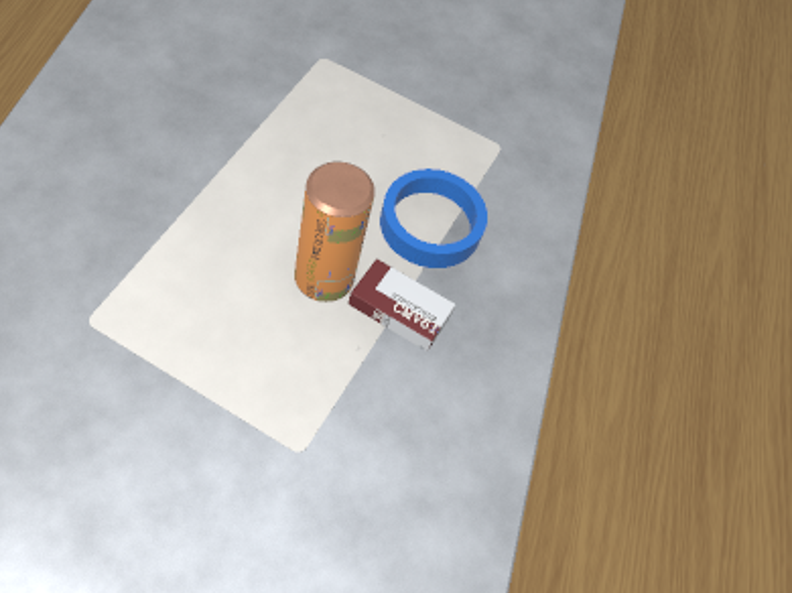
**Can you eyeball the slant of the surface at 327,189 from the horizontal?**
1°

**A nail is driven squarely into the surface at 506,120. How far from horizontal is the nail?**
90°

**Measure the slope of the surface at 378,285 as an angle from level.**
0°

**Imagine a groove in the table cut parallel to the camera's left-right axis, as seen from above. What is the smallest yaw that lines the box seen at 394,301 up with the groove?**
30°

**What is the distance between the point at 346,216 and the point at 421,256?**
14.9 centimeters

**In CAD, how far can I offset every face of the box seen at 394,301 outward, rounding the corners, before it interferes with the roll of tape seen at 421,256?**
2.7 centimeters

